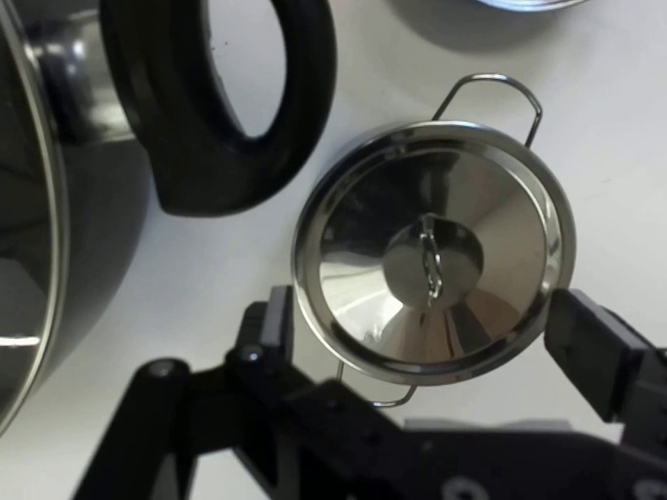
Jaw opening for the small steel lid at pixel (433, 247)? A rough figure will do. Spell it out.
Ten centimetres
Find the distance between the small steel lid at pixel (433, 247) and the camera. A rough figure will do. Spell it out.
Eighteen centimetres
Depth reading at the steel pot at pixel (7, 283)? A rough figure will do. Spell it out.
Twenty-six centimetres
